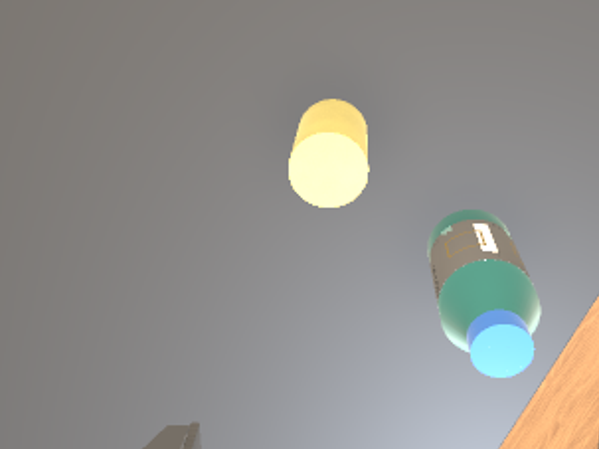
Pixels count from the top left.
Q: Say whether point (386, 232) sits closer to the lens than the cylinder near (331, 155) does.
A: No.
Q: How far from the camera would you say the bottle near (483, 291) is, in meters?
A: 0.355 m.
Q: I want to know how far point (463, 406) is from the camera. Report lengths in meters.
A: 0.490 m.
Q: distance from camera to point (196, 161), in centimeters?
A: 43.2 cm.
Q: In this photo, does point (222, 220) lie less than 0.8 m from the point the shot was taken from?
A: Yes.
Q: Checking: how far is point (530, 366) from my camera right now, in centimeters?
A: 47.3 cm.
